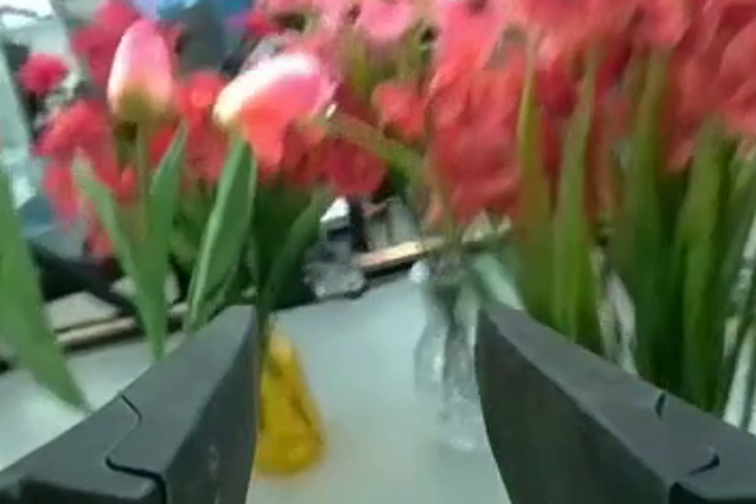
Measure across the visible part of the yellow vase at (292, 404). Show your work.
Physical size ≈ 9.1 cm
Edge pixels: (288, 474), (296, 350)
Size in the image = sqrt((296 - 288)^2 + (474 - 350)^2) = 124 px
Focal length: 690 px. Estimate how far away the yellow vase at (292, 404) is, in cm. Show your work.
Depth = focal length * physical size / size in the image = 690 * 9.1 / 124 = 50.6 cm
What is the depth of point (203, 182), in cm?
36.0
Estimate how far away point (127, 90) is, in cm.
32.6
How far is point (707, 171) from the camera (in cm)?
20.4
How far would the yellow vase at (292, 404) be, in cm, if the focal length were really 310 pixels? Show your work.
Depth = focal length * physical size / size in the image = 310 * 9.1 / 124 = 22.8 cm
